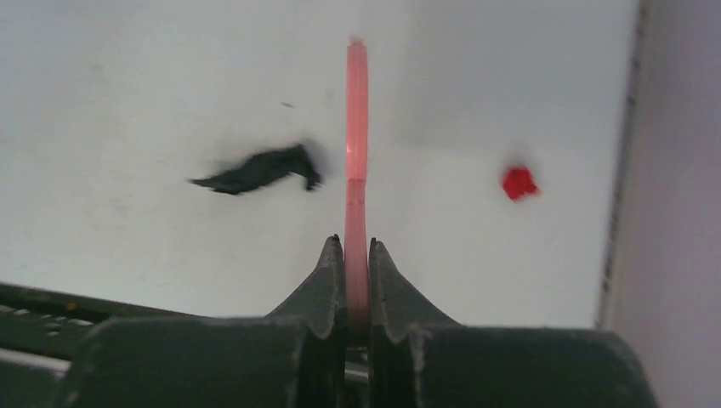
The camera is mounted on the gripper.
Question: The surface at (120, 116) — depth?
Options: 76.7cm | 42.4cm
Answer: 42.4cm

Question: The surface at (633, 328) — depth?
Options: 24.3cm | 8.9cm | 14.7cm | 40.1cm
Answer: 40.1cm

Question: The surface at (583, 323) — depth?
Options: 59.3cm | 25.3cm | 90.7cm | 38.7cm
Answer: 38.7cm

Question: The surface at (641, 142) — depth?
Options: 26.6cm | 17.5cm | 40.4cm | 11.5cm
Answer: 40.4cm

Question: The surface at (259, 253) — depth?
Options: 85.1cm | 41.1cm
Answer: 41.1cm

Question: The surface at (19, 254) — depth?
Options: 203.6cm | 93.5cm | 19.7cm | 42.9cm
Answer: 42.9cm

